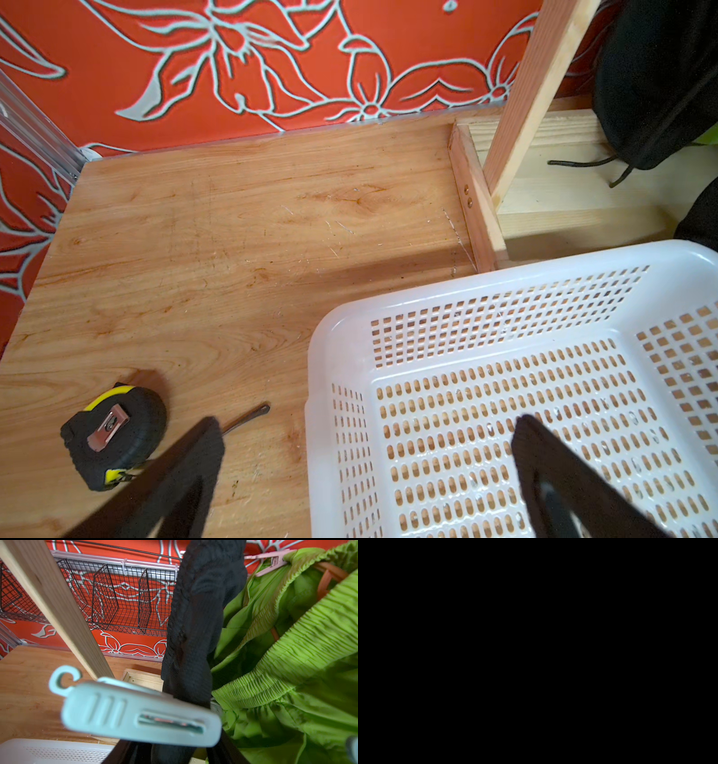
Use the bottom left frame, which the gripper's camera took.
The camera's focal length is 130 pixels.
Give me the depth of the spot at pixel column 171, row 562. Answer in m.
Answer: Approximately 0.351 m.
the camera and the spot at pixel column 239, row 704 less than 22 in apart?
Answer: Yep.
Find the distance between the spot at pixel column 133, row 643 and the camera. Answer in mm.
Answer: Approximately 607 mm.
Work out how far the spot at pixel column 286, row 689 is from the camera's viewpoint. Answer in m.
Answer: Approximately 0.149 m.
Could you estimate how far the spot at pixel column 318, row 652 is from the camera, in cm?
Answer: Approximately 12.5 cm.
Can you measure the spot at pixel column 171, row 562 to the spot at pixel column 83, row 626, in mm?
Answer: Approximately 273 mm.
